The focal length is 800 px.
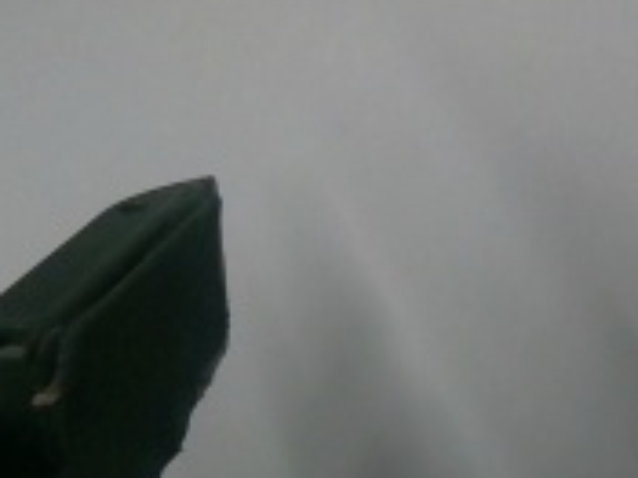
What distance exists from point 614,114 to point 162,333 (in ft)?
0.342

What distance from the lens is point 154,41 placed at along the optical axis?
0.177 meters

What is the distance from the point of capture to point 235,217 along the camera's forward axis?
15.4 centimetres

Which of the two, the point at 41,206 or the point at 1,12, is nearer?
the point at 41,206

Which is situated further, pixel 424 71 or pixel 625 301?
pixel 424 71

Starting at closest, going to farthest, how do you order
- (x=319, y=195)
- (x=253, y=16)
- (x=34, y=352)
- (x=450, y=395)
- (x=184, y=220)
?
(x=34, y=352), (x=184, y=220), (x=450, y=395), (x=319, y=195), (x=253, y=16)

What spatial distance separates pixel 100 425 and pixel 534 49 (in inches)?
4.71

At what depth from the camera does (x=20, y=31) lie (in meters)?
0.184

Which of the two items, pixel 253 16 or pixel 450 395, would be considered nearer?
pixel 450 395

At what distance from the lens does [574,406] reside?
127 millimetres

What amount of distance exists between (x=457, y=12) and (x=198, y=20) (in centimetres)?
5.6

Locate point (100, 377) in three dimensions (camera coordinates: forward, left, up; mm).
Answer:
(74, 18, -12)

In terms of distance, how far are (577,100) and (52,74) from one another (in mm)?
109

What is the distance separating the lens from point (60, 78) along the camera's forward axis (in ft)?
0.577

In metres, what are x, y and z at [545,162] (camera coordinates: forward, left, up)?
(0.147, -0.043, 0.015)

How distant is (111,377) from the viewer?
76 millimetres

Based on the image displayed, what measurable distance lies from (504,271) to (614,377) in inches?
1.04

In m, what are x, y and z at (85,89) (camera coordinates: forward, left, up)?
(0.173, 0.047, 0.031)

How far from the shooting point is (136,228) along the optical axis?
0.084 m

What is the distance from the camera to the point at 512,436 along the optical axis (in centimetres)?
12.7

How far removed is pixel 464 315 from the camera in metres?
0.137

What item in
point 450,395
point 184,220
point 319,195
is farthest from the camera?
point 319,195

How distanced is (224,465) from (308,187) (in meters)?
0.051
